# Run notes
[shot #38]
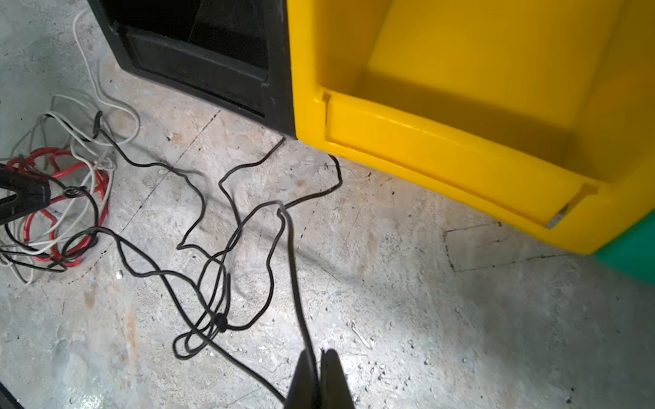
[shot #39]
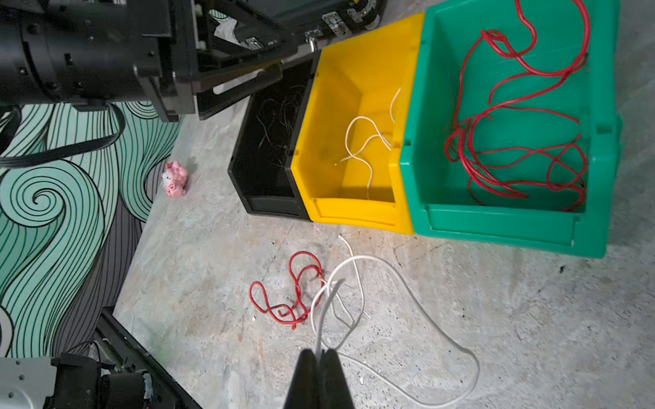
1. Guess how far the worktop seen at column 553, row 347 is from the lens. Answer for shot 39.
~218 millimetres
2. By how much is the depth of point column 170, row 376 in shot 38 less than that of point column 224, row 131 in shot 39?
402 millimetres
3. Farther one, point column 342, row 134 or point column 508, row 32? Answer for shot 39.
point column 342, row 134
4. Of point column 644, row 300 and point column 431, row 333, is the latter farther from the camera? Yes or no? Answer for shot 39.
yes
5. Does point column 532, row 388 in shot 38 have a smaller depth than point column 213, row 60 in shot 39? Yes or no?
yes
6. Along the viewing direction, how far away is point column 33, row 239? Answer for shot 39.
~596 millimetres
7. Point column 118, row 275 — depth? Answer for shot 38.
~204 millimetres
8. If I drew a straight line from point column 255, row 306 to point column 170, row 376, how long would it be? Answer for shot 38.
~73 millimetres
